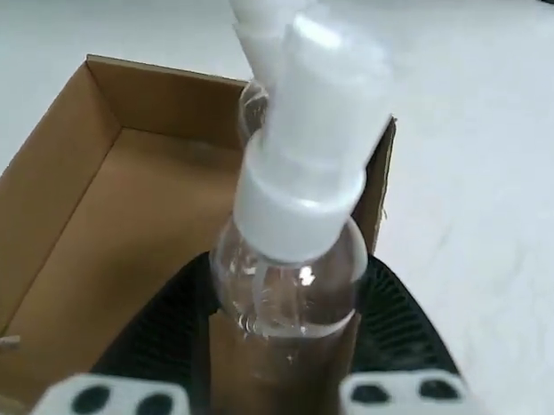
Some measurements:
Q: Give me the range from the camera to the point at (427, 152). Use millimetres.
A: 233 mm
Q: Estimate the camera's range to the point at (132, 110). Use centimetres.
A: 21.3 cm
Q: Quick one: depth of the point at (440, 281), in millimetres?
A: 201 mm
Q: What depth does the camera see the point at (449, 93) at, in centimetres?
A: 25.2 cm
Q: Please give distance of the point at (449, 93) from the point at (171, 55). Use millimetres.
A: 181 mm
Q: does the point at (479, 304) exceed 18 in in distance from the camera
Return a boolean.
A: false
